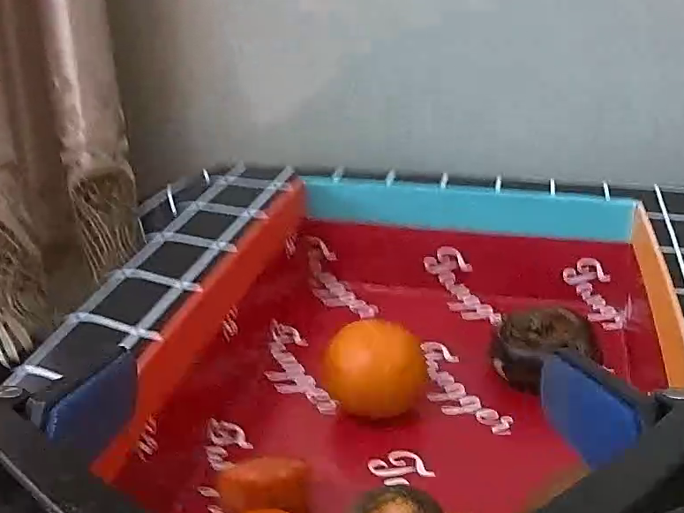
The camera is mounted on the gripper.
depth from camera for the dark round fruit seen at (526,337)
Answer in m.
0.251 metres.

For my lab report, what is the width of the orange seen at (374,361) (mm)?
41 millimetres.

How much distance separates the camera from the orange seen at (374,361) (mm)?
241 millimetres.

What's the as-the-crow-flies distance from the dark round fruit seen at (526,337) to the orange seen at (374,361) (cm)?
6.2 centimetres.

